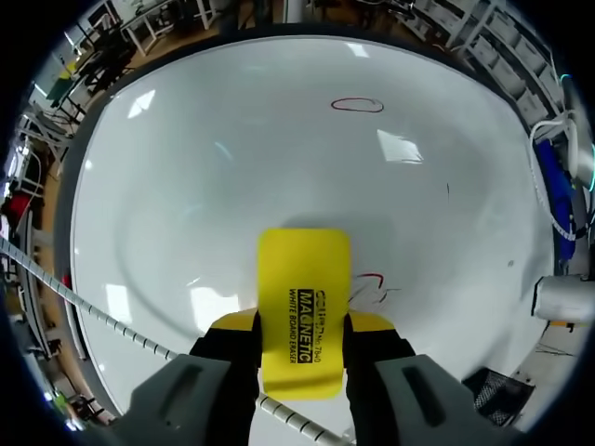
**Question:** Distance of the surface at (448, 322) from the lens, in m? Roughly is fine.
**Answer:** About 0.12 m.

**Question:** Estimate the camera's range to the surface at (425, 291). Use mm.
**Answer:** About 126 mm.

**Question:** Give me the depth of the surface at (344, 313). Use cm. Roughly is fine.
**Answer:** About 9 cm.

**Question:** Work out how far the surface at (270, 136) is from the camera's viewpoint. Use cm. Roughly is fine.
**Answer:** About 14 cm.

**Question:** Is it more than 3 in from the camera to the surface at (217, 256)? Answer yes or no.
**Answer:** Yes.

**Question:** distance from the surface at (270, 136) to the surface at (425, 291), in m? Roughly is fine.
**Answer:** About 0.17 m.

